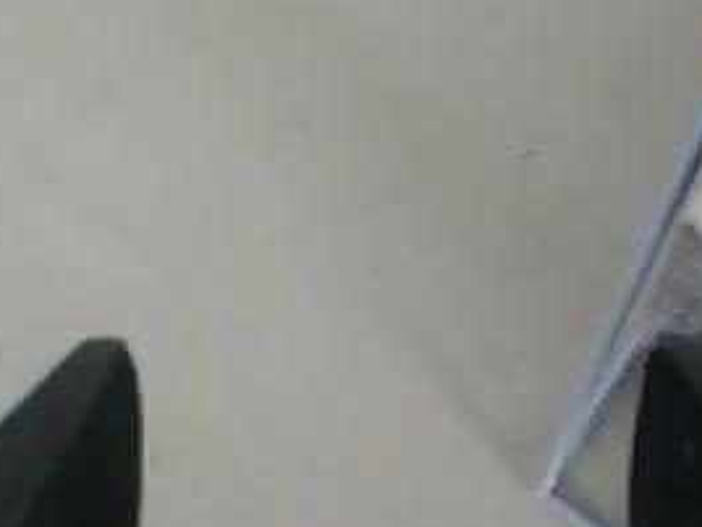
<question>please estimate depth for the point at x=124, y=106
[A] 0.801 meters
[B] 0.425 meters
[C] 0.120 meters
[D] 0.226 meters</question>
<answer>B</answer>
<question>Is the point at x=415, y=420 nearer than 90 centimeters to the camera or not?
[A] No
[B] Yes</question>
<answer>B</answer>
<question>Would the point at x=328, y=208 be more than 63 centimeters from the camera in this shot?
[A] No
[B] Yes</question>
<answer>A</answer>
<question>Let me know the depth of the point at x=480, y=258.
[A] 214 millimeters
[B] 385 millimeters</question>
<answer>B</answer>
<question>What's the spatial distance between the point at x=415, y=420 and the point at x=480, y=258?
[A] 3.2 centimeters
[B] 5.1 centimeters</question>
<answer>B</answer>
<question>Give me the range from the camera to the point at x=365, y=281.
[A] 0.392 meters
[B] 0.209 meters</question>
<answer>A</answer>
